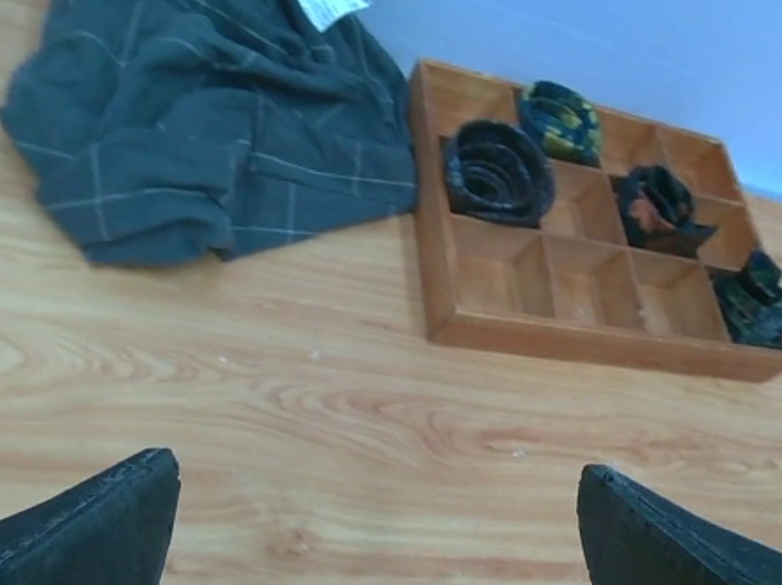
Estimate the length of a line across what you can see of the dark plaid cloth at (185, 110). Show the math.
Real size ≈ 31.3 cm
Endpoints: (0, 110), (405, 110)
Size in pixels = 405 - 0 = 405 px
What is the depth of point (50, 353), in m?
0.422
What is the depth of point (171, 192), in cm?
43.5
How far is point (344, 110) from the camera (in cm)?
54.7
